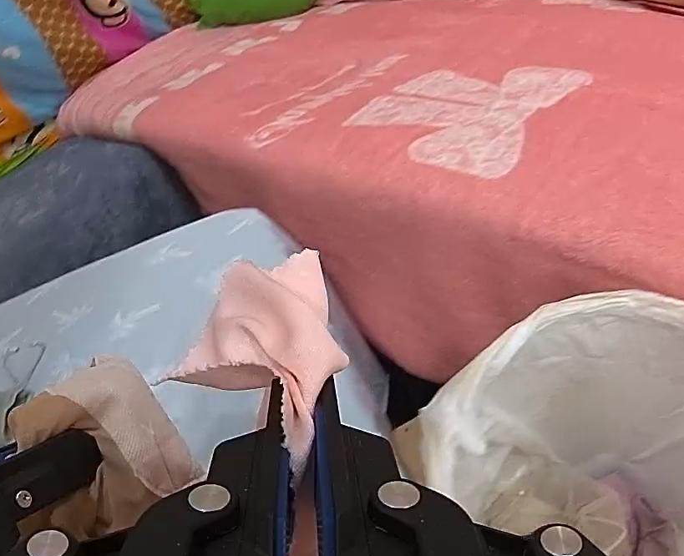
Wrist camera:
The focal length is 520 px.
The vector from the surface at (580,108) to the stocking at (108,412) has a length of 20.4 inches.
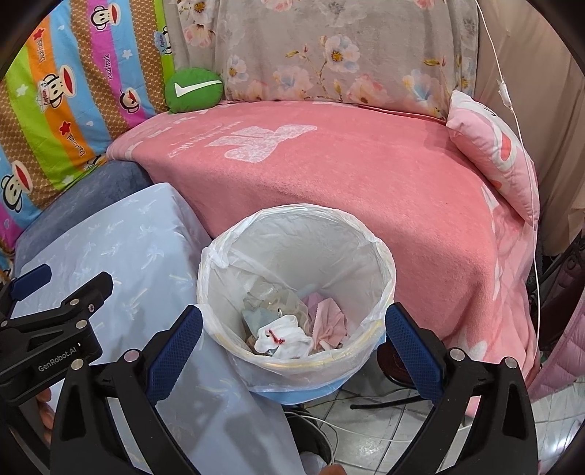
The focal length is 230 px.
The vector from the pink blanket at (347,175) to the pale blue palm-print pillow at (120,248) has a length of 17.3 inches.
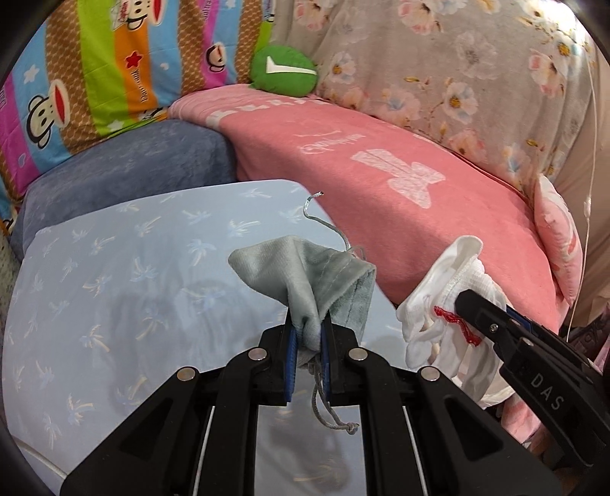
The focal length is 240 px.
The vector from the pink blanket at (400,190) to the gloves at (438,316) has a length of 14.9 inches.
